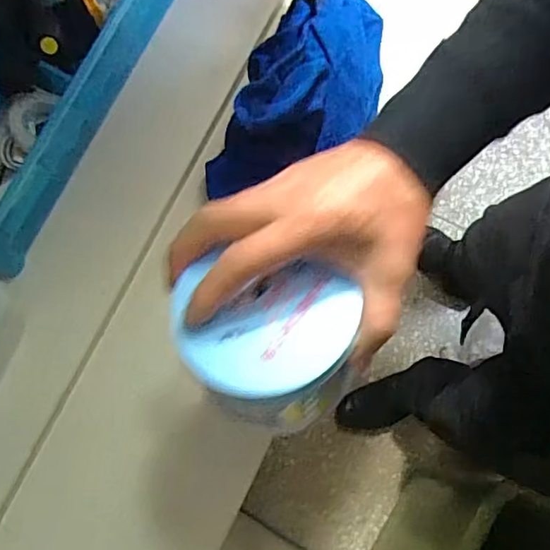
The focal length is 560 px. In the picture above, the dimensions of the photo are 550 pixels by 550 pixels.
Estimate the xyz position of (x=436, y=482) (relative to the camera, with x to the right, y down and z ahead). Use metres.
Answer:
(0.329, 0.423, 1.104)

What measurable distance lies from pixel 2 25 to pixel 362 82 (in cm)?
28.7

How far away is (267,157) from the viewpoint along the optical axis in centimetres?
46.9

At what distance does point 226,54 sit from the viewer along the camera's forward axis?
53.7 centimetres

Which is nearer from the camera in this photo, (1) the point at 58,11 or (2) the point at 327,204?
(2) the point at 327,204

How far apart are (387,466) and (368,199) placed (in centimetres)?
105.5

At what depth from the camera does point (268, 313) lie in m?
0.308

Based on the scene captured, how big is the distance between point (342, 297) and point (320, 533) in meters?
1.059

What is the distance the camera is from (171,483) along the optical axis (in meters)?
0.445

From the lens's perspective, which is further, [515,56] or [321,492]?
[321,492]

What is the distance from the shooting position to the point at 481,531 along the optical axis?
0.796 metres

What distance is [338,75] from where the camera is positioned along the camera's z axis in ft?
1.465

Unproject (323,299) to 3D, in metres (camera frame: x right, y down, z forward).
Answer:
(0.027, 0.014, 0.306)

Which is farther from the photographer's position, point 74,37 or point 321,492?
point 321,492

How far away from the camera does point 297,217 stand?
288 millimetres

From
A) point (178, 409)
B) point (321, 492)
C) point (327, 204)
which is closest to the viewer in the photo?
point (327, 204)

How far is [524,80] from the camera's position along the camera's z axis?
323 millimetres

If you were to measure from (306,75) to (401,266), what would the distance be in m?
0.210

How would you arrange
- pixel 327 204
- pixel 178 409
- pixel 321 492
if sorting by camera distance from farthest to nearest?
pixel 321 492, pixel 178 409, pixel 327 204

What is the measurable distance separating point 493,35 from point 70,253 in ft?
1.239

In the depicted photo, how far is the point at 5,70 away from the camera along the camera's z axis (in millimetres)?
459

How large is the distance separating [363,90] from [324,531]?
40.56 inches

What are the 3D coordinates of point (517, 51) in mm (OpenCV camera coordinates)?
(133, -121, 315)
